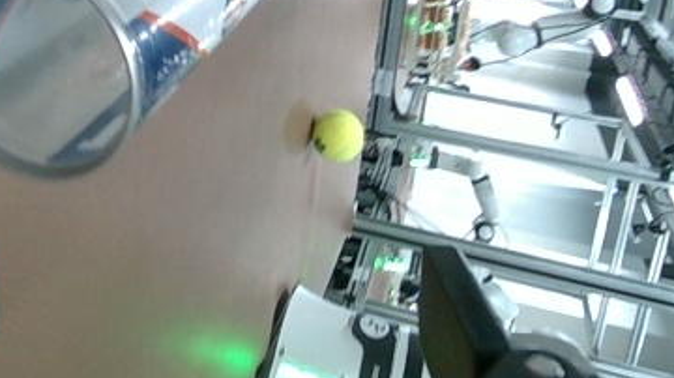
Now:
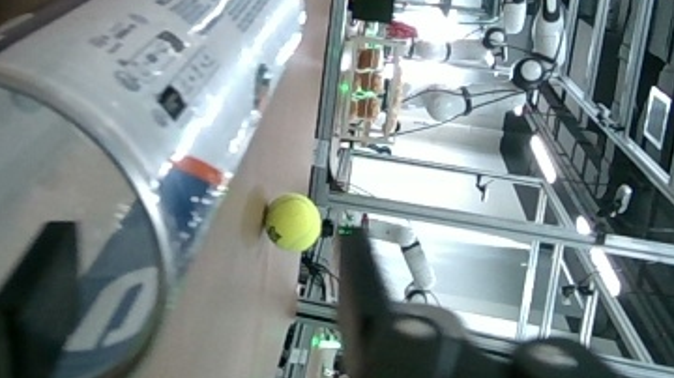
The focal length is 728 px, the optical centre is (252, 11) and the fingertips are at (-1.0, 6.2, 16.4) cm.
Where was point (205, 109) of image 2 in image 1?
out of view
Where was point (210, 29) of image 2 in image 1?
out of view
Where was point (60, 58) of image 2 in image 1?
out of view
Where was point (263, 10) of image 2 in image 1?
out of view
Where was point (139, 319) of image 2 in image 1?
[107, 136]
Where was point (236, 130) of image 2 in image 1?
[214, 12]
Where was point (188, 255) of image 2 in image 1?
[157, 94]
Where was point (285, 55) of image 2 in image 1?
out of view
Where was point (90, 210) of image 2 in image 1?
[104, 65]
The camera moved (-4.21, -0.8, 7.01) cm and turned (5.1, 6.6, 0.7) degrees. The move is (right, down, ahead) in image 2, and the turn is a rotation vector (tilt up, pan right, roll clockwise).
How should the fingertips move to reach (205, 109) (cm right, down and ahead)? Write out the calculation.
Same point in image 1: out of view, so can't triangulate
Depth ≈ 17.6 cm
Right of the camera = (x − centre x) × depth ÷ focal length = (205 − 252) × 17.6 ÷ 728 = -1.1 cm
Down from the camera = (y − centre y) × depth ÷ focal length = (109 − 11) × 17.6 ÷ 728 = 2.4 cm
From the fingertips = (right, down, depth) − fingertips = (-1.1, 2.4, 17.6) − (-1.0, 6.2, 16.4) = (-0.1, -3.8, 1.2) cm
Is that point where the fingertips would close? no
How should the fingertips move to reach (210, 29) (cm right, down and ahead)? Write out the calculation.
Same point in image 1: out of view, so can't triangulate
Depth ≈ 20.1 cm
Right of the camera = (x − centre x) × depth ÷ focal length = (210 − 252) × 20.1 ÷ 728 = -1.2 cm
Down from the camera = (y − centre y) × depth ÷ focal length = (29 − 11) × 20.1 ÷ 728 = 0.5 cm
From the fingertips = (right, down, depth) − fingertips = (-1.2, 0.5, 20.1) − (-1.0, 6.2, 16.4) = (-0.2, -5.7, 3.7) cm
Is that point where the fingertips would close? no
